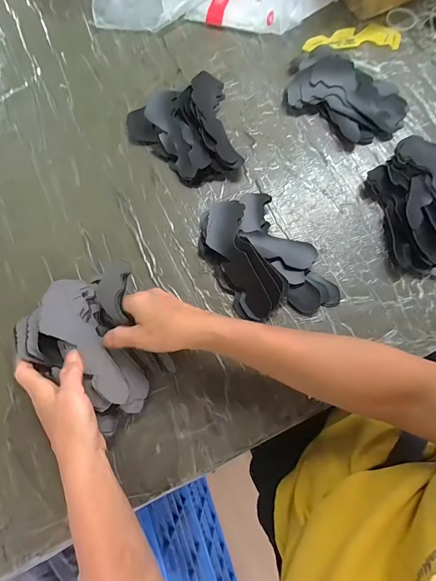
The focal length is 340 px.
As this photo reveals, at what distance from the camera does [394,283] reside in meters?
0.424

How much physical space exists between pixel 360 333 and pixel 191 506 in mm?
645

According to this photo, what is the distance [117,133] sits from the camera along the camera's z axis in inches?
19.61

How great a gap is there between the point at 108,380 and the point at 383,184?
1.369 ft

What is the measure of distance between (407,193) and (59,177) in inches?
18.60

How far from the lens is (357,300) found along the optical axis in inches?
16.60

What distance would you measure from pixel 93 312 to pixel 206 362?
150 mm

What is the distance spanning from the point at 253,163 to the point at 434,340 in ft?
1.067

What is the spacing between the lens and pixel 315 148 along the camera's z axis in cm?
48.2

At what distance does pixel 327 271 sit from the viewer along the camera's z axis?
435mm

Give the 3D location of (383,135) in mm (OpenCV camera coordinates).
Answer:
(232, -218, 475)

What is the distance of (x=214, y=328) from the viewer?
13.05 inches

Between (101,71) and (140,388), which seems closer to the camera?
(140,388)

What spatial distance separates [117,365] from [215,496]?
0.864 m

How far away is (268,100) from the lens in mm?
507

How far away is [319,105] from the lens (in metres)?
0.488

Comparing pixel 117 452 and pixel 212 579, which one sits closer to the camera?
pixel 117 452

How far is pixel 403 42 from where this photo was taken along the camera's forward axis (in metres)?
0.511

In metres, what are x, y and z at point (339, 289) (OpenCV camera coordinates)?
(0.154, -0.002, 0.427)

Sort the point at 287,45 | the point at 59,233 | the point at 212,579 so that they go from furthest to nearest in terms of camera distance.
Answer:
1. the point at 212,579
2. the point at 287,45
3. the point at 59,233

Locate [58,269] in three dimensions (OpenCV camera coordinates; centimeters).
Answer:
(-21.1, -2.8, 44.9)

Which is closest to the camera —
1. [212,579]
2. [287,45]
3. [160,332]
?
[160,332]

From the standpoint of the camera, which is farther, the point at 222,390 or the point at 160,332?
the point at 222,390
